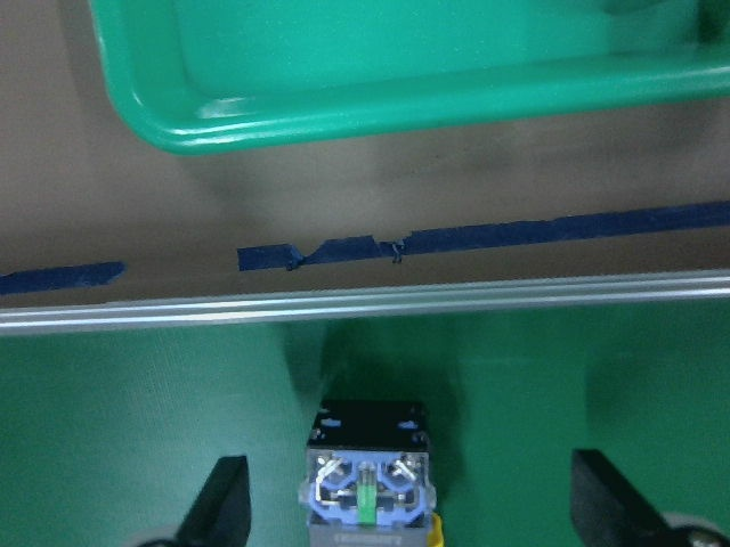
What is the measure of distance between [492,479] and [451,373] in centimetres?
3.9

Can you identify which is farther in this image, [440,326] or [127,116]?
[127,116]

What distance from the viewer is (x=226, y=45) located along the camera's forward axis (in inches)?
8.22

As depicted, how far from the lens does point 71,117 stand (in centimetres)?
22.1

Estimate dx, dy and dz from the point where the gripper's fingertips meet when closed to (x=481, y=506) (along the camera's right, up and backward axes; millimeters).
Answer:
(25, -18, -12)

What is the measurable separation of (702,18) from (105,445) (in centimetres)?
25.8

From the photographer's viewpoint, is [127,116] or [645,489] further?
[127,116]

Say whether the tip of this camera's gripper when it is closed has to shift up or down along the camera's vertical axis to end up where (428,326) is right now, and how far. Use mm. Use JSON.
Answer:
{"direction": "up", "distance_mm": 42}

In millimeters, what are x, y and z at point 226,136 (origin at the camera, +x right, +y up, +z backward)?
(-51, 50, -193)

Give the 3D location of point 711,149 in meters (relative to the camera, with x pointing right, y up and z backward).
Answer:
(0.135, 0.049, -0.207)

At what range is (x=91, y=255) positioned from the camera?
0.235 meters

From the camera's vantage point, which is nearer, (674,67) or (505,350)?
(505,350)

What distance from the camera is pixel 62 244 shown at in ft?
0.769

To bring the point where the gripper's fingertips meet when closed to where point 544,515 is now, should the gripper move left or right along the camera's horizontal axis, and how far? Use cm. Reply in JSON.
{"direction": "right", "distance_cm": 4.6}

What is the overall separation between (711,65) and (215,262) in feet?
0.664

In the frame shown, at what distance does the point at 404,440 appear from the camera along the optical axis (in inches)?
5.94

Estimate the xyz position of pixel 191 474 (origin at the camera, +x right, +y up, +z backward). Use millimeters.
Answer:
(-58, -66, -174)

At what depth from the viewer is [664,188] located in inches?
8.34

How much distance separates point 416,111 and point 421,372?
3.56 inches

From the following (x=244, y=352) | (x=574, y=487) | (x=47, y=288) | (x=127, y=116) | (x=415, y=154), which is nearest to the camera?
(x=574, y=487)

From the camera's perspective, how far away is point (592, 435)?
16.5cm

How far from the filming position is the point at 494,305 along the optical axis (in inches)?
6.23

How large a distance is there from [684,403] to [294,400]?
0.120 meters

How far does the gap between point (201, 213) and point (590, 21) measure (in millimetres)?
172

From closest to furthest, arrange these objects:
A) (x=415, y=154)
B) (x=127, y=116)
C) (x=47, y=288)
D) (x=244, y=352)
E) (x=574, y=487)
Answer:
1. (x=574, y=487)
2. (x=244, y=352)
3. (x=127, y=116)
4. (x=415, y=154)
5. (x=47, y=288)

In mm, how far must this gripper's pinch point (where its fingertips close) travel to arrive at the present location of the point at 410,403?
18

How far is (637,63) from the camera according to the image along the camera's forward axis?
190 mm
